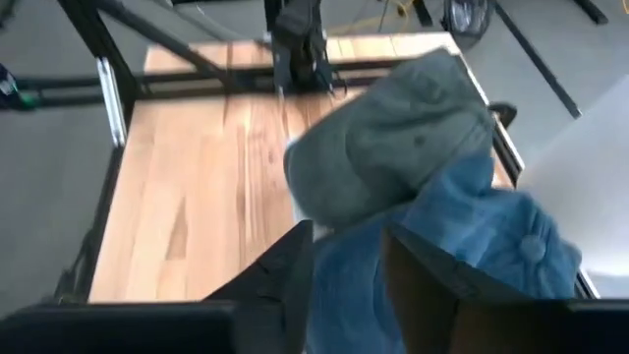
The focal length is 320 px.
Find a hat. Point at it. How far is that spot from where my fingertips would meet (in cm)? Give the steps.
Where the fingertips would meet: pixel (351, 231), depth ~ 10.9 cm
Hat: pixel (361, 162), depth ~ 30.5 cm
Ahead = object depth - fingertip depth = 30.5 - 10.9 = 19.6 cm
Right of the fingertips ~ 2.8 cm
Down from the fingertips ~ -3.2 cm
Total distance = sqrt(ahead**2 + right**2 + down**2) = sqrt(19.6**2 + 2.8**2 + (-3.2)**2) = 20.1 cm
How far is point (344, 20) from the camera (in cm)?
227.7
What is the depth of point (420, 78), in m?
0.31
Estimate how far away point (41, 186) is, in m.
1.51
